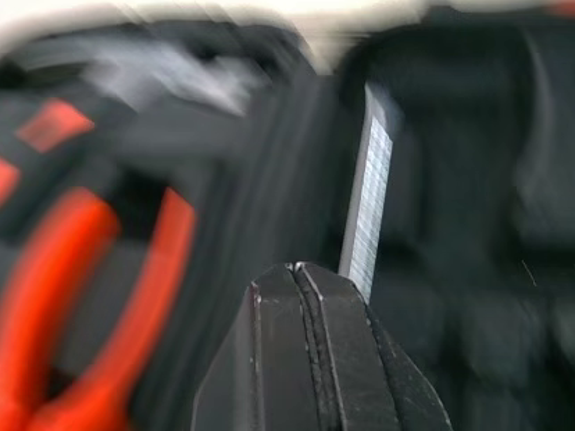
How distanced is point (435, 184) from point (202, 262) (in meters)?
0.070

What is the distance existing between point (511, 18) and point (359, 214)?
0.316ft

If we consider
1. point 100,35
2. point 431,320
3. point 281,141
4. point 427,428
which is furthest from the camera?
point 100,35

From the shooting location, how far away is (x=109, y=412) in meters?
0.117

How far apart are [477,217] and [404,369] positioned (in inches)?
3.71

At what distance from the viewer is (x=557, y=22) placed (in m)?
0.191

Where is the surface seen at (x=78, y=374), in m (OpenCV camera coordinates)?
(-0.052, 0.040, 0.131)

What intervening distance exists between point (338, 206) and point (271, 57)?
75mm

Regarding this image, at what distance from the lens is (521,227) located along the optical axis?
147mm

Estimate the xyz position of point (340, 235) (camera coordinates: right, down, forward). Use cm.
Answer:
(1.4, 0.6, 15.2)

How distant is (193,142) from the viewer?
177 millimetres

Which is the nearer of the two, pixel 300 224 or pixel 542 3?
pixel 300 224

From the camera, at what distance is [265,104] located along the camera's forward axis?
183 mm

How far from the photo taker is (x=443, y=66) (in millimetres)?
196

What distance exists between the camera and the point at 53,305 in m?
0.142

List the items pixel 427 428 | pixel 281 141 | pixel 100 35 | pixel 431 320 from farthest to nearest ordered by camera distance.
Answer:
1. pixel 100 35
2. pixel 281 141
3. pixel 431 320
4. pixel 427 428

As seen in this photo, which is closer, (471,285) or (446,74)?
(471,285)

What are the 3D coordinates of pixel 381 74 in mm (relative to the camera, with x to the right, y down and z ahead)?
(32, -49, 198)

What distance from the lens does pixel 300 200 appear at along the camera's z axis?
0.151m

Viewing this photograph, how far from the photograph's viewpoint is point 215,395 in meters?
0.061

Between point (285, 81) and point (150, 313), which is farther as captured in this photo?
point (285, 81)

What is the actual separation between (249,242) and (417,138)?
0.218 ft

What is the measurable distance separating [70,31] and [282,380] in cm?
21.3
